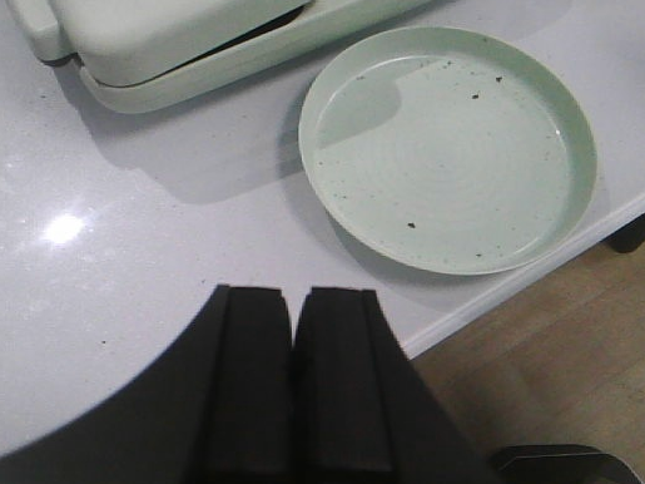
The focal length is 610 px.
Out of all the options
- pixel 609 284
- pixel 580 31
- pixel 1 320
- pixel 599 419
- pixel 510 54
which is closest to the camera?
pixel 1 320

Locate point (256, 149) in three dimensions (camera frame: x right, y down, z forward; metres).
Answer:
(-0.044, -0.060, 0.398)

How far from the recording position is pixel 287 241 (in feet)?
1.222

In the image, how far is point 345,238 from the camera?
0.375m

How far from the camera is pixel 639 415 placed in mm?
1131

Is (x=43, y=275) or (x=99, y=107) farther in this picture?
(x=99, y=107)

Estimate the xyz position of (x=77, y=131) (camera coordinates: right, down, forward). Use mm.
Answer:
(-163, -73, 398)

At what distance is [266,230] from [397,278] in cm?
8.4

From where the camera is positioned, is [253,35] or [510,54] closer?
[253,35]

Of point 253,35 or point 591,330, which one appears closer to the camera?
point 253,35

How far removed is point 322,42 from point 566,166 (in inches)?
6.87

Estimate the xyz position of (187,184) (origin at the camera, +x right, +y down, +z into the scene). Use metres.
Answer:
(-0.086, -0.036, 0.385)

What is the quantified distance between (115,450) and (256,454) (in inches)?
0.64

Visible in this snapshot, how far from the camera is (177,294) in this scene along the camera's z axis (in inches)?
14.03

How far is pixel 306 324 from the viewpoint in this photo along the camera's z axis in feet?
0.344

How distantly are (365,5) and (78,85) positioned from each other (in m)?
0.203

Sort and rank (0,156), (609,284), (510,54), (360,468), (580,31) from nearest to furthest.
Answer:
(360,468) < (0,156) < (510,54) < (580,31) < (609,284)

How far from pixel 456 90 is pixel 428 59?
0.102 ft

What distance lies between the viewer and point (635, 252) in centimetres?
126.4

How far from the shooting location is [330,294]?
11.2 centimetres

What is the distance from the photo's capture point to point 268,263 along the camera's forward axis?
1.202ft

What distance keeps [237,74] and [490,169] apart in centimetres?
17.1

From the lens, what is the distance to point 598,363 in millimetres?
1167
